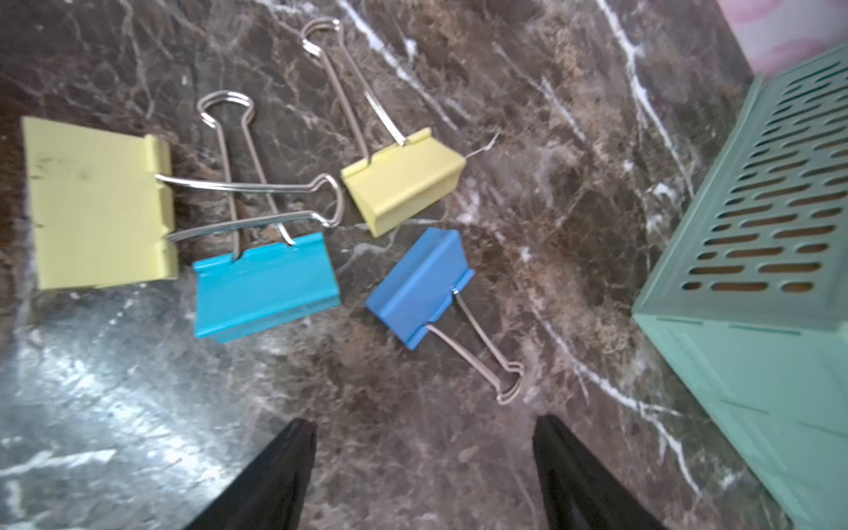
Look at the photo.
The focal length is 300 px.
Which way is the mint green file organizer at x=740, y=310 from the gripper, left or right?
Right, as far as I can tell.

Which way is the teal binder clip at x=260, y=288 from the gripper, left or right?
Left, as far as I can tell.

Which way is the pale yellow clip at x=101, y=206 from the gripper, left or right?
Left, as far as I can tell.

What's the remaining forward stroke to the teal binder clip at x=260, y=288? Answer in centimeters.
I'd say 3.8 centimeters.

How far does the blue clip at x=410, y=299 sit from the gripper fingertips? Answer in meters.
About 0.054 meters straight-line.

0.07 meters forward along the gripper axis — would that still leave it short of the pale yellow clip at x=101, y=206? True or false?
False

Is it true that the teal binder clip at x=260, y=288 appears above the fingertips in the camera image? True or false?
True.

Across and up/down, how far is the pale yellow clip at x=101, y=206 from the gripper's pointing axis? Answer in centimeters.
Shift 11.0 centimeters left and 6.0 centimeters up.

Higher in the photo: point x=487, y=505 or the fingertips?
In the photo, the fingertips appear higher than point x=487, y=505.

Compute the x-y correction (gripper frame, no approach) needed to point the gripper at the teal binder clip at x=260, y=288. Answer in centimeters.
It's 6.4 centimeters left and 2.8 centimeters up.

